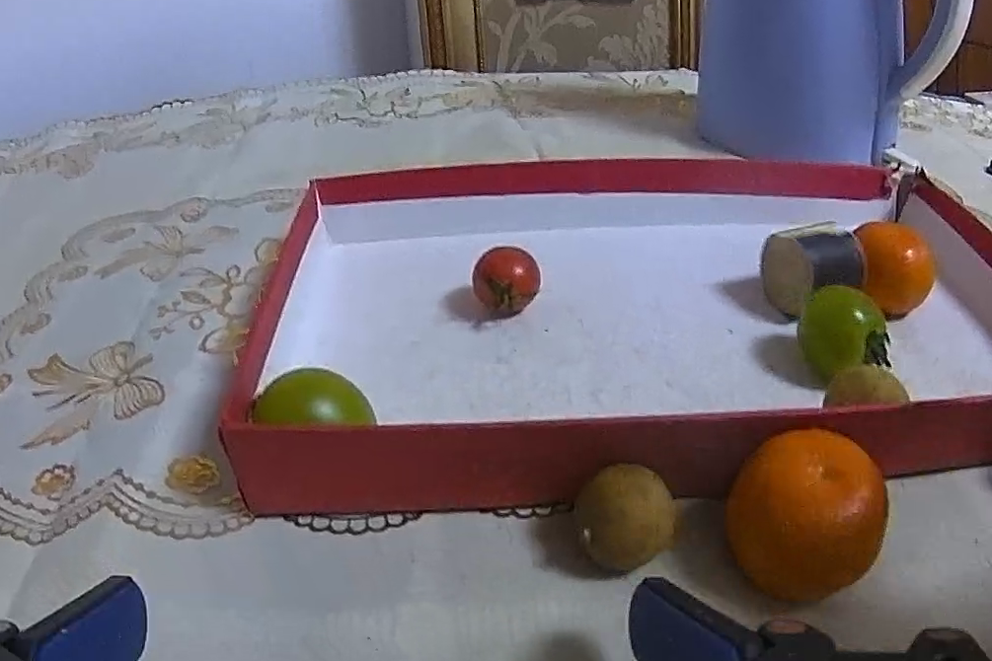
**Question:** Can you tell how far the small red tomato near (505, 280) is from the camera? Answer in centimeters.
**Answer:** 26.7

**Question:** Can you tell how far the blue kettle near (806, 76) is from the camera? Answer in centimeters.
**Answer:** 36.8

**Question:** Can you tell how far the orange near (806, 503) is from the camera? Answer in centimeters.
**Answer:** 15.1

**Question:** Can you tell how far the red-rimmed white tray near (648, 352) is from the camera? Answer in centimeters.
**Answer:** 25.5

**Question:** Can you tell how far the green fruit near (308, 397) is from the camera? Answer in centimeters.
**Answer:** 20.3

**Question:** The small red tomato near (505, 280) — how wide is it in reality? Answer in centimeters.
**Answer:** 2.6

